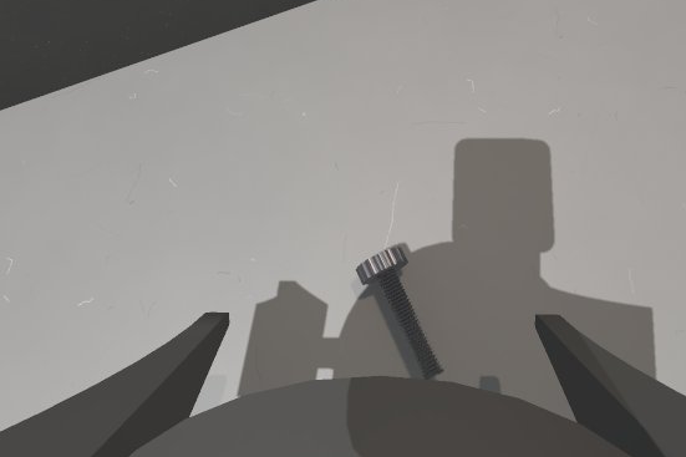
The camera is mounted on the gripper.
how much do we shift the wrist sideways to center the fingers on the spot at pixel (650, 239)
(Unit: centimetres)
=> Maybe 10.7 cm to the right.
Please state the horizontal and vertical adjustment that aligns the gripper's axis with the spot at pixel (482, 386). (Unit: centimetres)
=> Just 3.7 cm to the right and 4.1 cm down.
If the end effector travels 5 cm straight along where it's pointed, does it stop short of the bolt at (400, 304)? (yes/no)
=> No
Side offset from my fingertips to the spot at pixel (204, 294) (centimetres)?
=> It's 6.9 cm to the left.
Could you tell me how far to the left or right the bolt at (400, 304) is from the fingers (centimetres)?
=> Roughly 0.7 cm to the right for the bolt at (400, 304).
